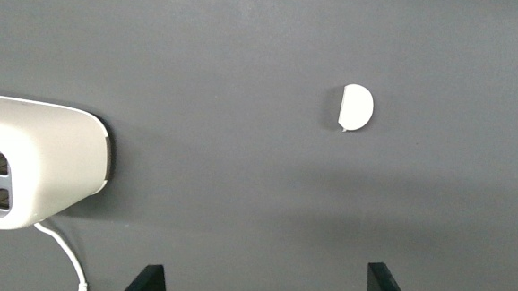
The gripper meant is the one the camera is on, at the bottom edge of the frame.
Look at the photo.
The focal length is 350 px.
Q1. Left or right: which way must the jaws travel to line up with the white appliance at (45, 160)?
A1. Left.

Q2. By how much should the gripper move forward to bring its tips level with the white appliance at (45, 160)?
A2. 23.2 centimeters.

